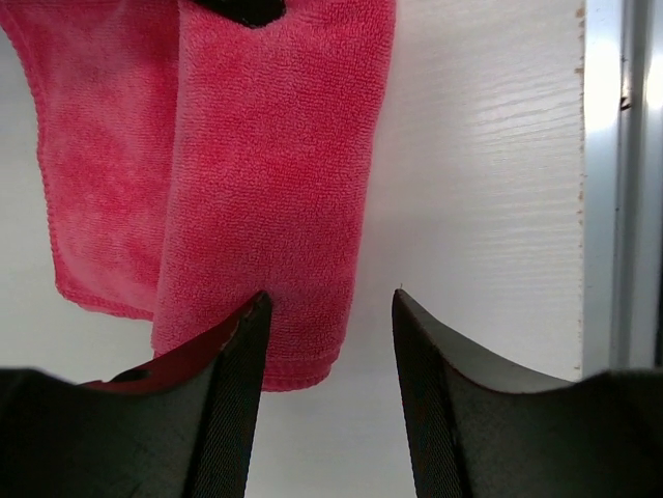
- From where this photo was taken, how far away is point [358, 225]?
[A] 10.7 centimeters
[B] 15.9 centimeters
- B
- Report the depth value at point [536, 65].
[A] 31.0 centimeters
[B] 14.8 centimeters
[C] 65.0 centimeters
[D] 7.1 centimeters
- B
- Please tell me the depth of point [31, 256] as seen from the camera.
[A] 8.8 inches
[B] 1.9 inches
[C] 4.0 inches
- A
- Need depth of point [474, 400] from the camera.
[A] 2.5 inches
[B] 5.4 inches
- A
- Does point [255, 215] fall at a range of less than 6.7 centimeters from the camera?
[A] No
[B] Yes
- A
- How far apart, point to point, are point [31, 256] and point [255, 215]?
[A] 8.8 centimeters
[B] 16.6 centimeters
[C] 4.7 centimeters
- B
